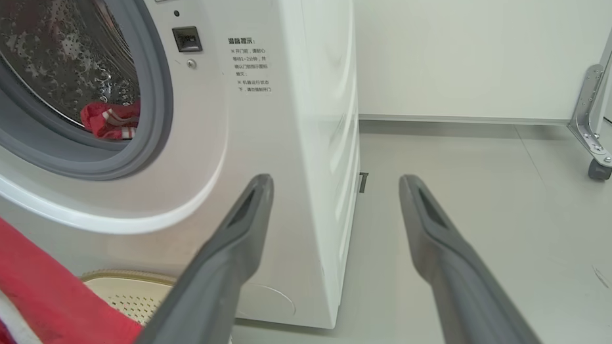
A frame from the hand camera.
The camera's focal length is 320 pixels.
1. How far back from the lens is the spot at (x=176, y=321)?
65 millimeters
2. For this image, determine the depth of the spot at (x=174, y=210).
420 millimeters
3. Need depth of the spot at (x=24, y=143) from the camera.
416 millimeters
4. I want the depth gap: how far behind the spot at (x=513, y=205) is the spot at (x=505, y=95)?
113 millimeters
